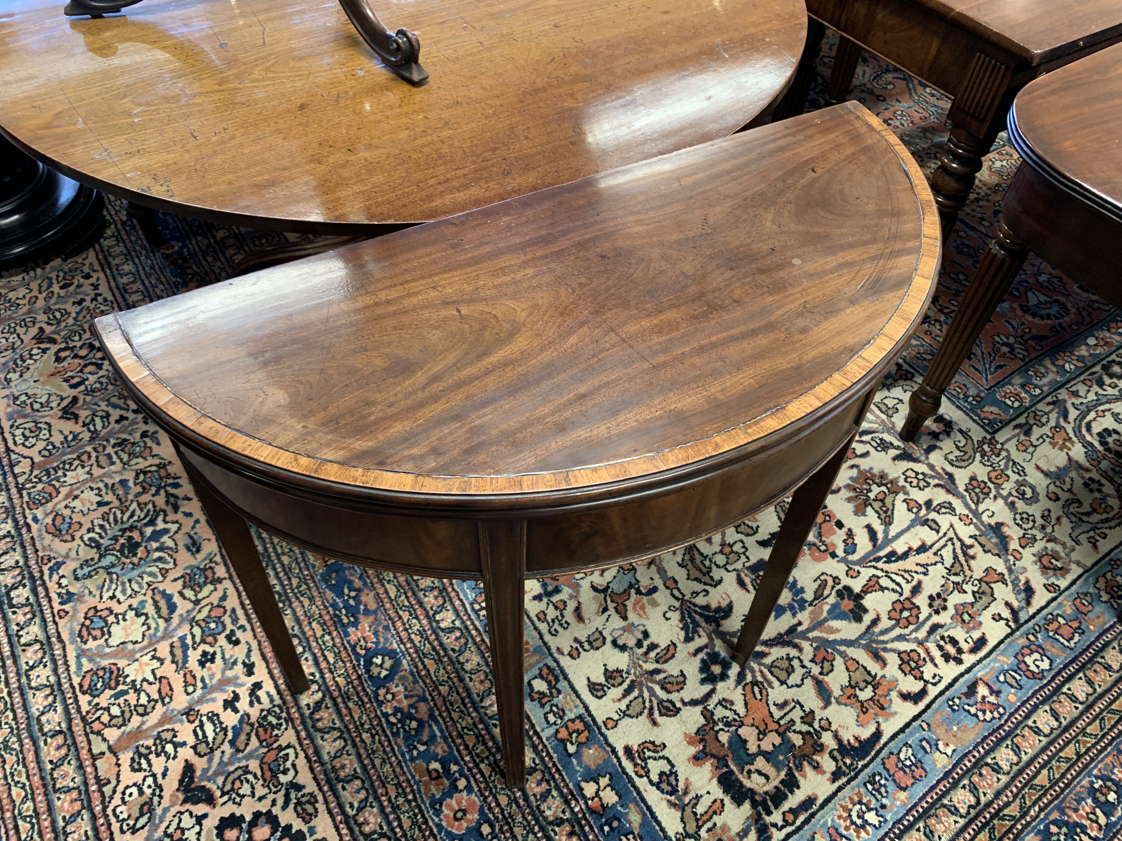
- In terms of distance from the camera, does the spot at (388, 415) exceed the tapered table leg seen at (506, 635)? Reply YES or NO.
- NO
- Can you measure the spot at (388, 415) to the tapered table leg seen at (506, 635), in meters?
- About 0.417 meters
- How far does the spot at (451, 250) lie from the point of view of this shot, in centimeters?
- About 150.2 centimeters
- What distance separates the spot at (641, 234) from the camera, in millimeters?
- About 1527 millimeters
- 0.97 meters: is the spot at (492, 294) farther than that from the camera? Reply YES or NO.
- YES
